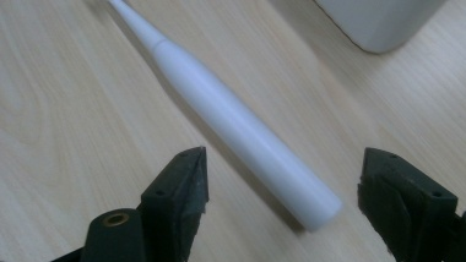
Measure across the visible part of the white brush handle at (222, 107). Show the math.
True size ≈ 2.4 cm
Edges: (206, 123), (234, 96)
Apparent size = √((234 − 206)² + (123 − 96)²) = 39 px
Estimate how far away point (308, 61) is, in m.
0.205
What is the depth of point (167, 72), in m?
0.172
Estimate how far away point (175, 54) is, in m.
0.173
